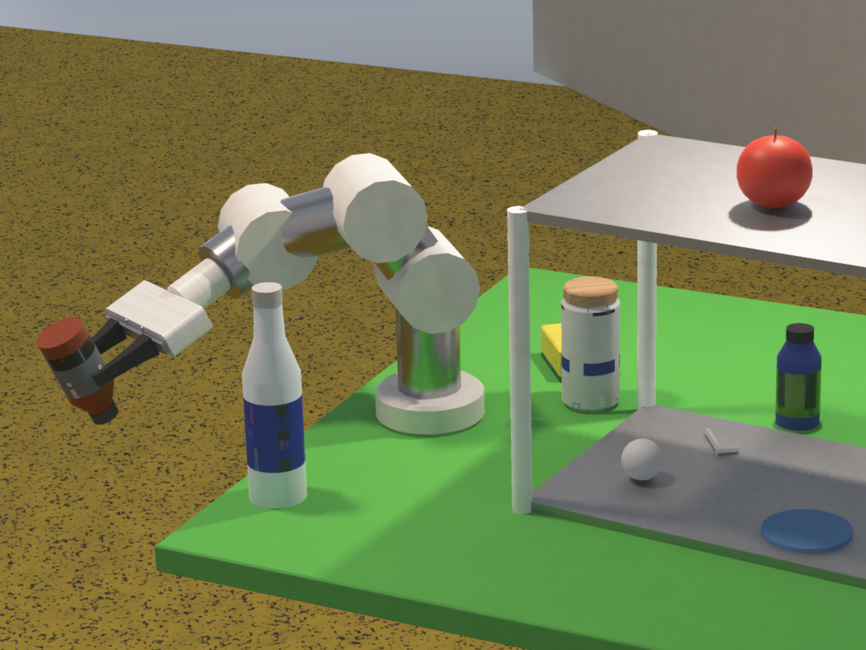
Of the pair the coaster at (807, 531) and the spot at pixel (790, 300), the one farther out is the spot at pixel (790, 300).
The depth of the bottle at (78, 367) is two hundred sixty-one centimetres.
The vector from the coaster at (807, 531) to the jar at (590, 344) has a length of thirty-nine centimetres.
From the look of it, the spot at pixel (722, 501) is two hundred fifty-three centimetres from the camera.
The jar at (590, 344) sits two hundred seventy-four centimetres from the camera.
